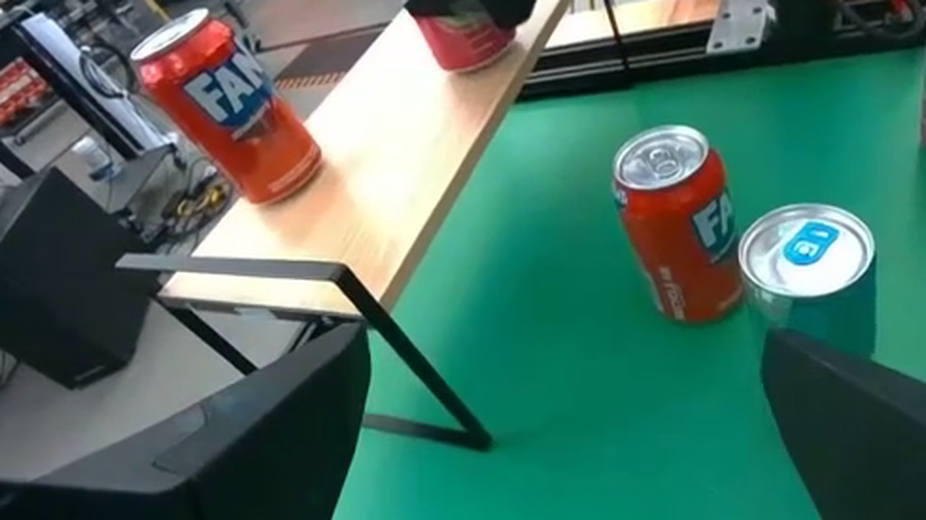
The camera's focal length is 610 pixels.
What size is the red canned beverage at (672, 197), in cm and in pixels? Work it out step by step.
Physical span ≈ 12.8 cm
Opposite edges: (658, 127), (698, 319)
Apparent span = √((698 - 658)² + (319 - 127)²) = 196 px
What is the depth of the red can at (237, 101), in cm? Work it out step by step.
Physical span ≈ 6.2 cm
Opposite edges: (191, 139), (267, 77)
Apparent span = √((267 - 191)² + (139 - 77)²) = 98 px
Distance = focal length · physical span / apparent span = 610 · 6.2 / 98 = 38.6 cm
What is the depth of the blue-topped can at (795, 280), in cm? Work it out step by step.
Physical span ≈ 5.0 cm
Opposite edges: (745, 280), (875, 280)
Apparent span = 875 - 745 = 130 px
Distance = focal length · physical span / apparent span = 610 · 5.0 / 130 = 23.5 cm
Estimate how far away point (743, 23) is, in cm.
59.9
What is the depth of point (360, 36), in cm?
371.8
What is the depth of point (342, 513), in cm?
41.5
